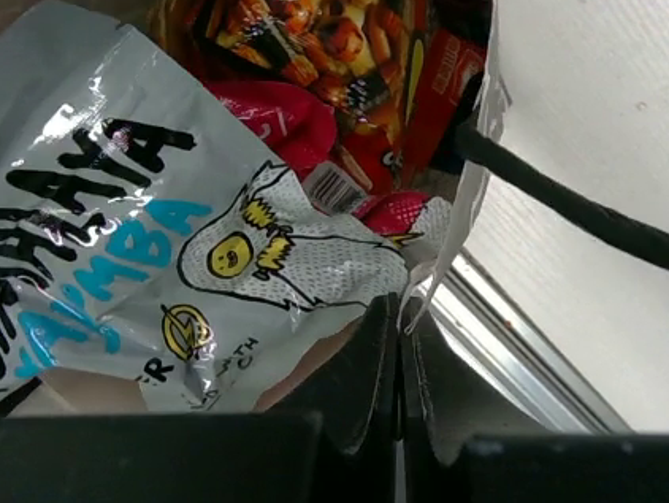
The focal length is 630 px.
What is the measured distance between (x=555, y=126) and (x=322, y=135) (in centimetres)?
18.7

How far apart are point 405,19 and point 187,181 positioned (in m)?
0.067

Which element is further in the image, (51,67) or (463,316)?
(463,316)

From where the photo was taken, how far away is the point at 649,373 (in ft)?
1.090

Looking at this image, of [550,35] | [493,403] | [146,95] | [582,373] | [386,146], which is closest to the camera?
[493,403]

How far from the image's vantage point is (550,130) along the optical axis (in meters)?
0.299

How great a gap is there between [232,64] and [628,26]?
21.0 centimetres

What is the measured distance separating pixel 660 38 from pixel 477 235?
130 mm

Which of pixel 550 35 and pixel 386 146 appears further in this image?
pixel 550 35

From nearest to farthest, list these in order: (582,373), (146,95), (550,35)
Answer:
(146,95) → (550,35) → (582,373)

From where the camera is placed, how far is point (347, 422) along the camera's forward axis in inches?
3.02

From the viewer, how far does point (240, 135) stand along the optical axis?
0.140 meters

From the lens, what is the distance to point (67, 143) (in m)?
0.141

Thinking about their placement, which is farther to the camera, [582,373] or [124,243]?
[582,373]

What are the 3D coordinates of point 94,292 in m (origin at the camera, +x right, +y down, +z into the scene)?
(-0.054, 0.009, 0.149)

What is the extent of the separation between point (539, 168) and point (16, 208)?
24.0 cm

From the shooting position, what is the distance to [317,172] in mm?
152

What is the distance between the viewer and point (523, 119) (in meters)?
0.300

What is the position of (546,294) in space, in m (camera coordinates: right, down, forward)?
(0.116, 0.023, 0.331)

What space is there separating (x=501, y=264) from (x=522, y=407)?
9.0cm

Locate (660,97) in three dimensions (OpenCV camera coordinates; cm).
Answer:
(15.4, -7.3, 27.8)

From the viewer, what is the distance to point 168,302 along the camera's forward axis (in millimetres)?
150

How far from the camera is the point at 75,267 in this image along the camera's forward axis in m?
0.147
